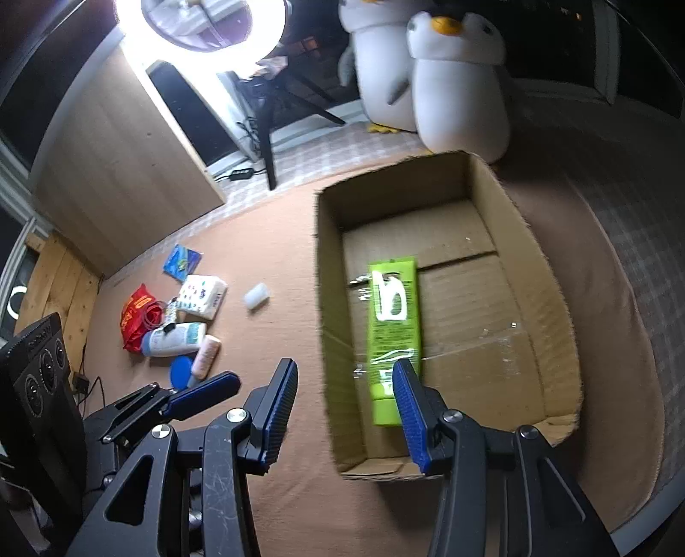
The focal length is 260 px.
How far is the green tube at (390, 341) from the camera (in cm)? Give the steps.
Actual size ≈ 4.6 cm
Opposite edges: (366, 341), (422, 342)
Size in the image = √((422 - 366)² + (342 - 341)²) = 56 px
Depth = focal length · actual size / size in the image = 260 · 4.6 / 56 = 21.4 cm
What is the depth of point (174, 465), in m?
0.05
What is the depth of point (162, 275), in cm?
42.5
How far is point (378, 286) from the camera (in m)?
0.24
